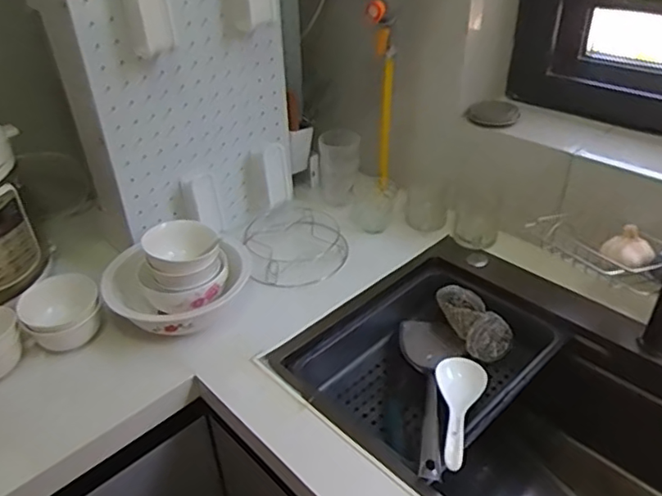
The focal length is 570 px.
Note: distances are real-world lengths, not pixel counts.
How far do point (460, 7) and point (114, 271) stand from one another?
715 mm

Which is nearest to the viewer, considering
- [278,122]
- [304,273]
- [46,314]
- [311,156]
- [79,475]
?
[79,475]

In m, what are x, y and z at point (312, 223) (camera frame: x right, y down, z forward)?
(-0.036, -0.047, 1.078)

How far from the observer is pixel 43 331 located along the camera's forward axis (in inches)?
30.06

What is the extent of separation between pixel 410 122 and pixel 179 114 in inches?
17.09

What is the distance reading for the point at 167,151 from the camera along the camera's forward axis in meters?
0.916

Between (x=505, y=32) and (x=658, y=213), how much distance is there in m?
0.475

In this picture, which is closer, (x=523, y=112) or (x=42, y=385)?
(x=42, y=385)

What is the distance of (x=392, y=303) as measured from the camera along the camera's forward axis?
0.944m

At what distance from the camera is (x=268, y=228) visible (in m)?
1.066

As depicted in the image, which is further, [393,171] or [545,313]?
[393,171]

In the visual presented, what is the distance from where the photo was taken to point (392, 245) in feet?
3.478

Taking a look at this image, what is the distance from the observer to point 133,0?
761mm

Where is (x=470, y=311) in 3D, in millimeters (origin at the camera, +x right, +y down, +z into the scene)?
(226, 103, 936)

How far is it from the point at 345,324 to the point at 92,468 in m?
0.406

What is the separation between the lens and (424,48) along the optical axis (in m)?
1.031

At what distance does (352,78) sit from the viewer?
1.073 m

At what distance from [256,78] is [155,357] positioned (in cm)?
50.0

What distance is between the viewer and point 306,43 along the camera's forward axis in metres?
1.107

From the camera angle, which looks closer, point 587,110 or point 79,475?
point 79,475

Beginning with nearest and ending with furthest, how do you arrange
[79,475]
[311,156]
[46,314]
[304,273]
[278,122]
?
[79,475] → [46,314] → [304,273] → [278,122] → [311,156]

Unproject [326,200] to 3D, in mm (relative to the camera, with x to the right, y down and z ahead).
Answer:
(-10, -100, 1187)

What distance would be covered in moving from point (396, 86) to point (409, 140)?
0.339ft
